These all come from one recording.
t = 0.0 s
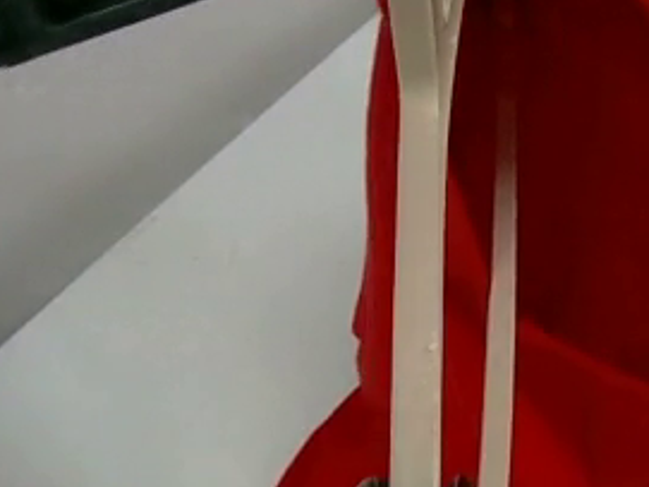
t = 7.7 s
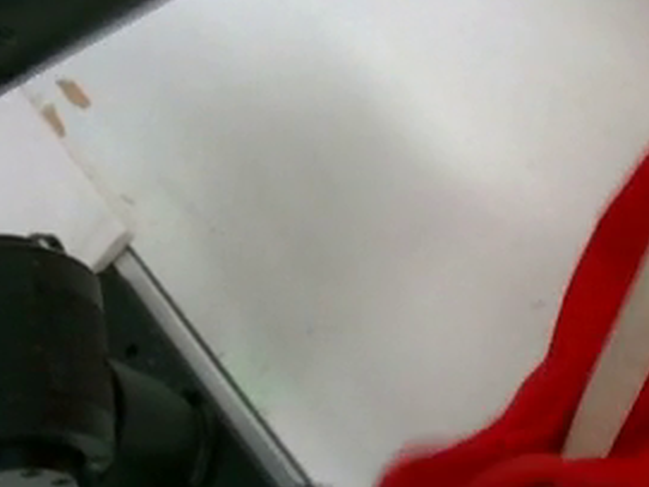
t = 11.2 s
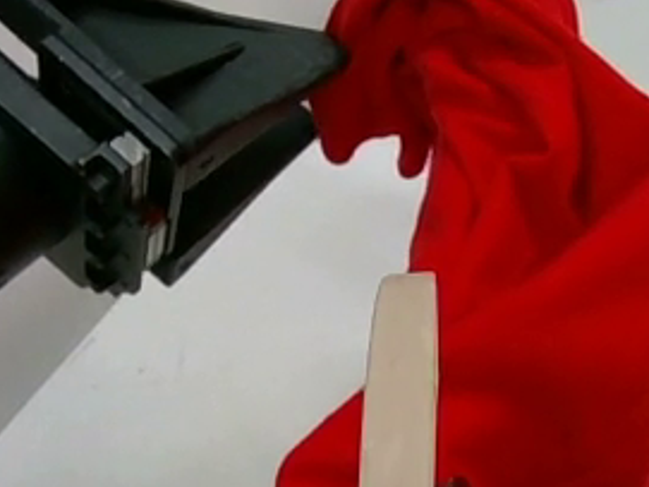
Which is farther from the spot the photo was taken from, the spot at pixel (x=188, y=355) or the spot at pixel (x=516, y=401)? The spot at pixel (x=188, y=355).
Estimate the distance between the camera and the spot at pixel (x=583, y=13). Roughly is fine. 28 inches.
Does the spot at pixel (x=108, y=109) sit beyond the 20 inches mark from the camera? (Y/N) N.
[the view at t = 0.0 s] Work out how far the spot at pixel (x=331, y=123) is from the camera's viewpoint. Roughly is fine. 29 inches.
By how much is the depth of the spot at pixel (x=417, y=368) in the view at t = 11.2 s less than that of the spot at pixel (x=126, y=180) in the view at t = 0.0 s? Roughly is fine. 28 inches.
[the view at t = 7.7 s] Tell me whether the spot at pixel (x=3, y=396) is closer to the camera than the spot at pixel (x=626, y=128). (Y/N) Y.
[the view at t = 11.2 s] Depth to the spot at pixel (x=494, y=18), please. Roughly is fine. 10 inches.
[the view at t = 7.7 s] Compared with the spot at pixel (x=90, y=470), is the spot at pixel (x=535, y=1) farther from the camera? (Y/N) Y.
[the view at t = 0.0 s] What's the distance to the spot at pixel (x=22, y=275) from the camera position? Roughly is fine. 31 inches.
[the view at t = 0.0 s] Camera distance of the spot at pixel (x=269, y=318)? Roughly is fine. 25 inches.
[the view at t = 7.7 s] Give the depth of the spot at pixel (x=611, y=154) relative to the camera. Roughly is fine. 15 inches.
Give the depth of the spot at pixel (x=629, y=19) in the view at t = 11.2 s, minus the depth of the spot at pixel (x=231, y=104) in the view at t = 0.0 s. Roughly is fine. -5 inches.
